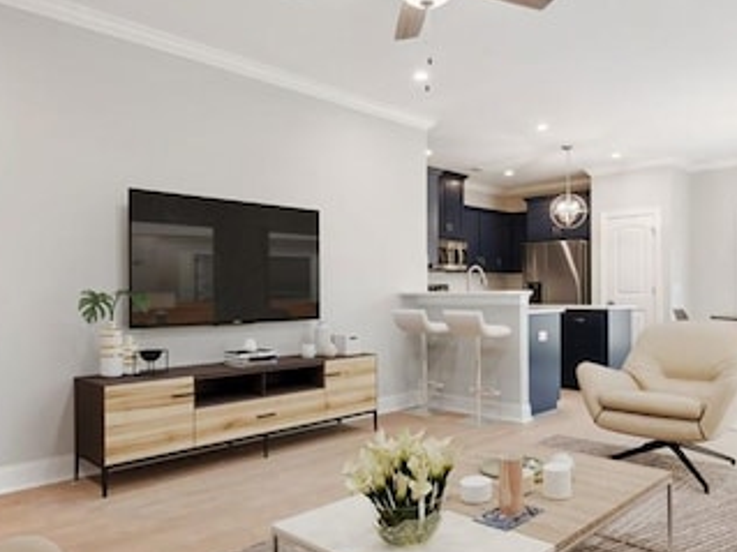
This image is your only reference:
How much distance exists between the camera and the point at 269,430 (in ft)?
12.9

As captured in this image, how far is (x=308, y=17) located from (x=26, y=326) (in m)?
2.42

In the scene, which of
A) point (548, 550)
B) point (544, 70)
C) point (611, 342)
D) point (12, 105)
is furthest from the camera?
point (611, 342)

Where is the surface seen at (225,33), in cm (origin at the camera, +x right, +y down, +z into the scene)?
(-90, -153, 390)

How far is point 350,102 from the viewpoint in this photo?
510cm

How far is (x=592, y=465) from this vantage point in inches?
94.0

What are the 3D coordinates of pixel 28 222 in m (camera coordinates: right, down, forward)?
(-1.91, -0.29, 3.47)

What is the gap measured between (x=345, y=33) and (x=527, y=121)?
96.6 inches

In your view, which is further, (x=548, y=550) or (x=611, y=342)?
(x=611, y=342)

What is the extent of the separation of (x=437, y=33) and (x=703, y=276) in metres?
5.40

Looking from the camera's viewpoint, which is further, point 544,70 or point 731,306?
point 731,306

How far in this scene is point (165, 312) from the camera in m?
3.89

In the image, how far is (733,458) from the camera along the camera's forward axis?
3.66 m

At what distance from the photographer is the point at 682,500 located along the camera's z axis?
2989mm

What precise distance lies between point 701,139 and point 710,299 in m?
2.14

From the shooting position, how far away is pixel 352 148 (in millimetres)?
5154

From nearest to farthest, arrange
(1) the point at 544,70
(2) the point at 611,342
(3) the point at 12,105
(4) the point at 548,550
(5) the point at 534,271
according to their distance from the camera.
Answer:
(4) the point at 548,550 → (3) the point at 12,105 → (1) the point at 544,70 → (2) the point at 611,342 → (5) the point at 534,271

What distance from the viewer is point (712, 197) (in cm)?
734

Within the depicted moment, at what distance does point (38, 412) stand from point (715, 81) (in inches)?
206

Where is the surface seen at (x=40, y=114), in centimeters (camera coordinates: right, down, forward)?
(-186, -92, 353)

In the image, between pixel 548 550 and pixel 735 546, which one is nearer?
pixel 548 550

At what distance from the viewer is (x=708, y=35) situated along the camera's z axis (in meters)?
3.78

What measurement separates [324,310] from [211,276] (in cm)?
108
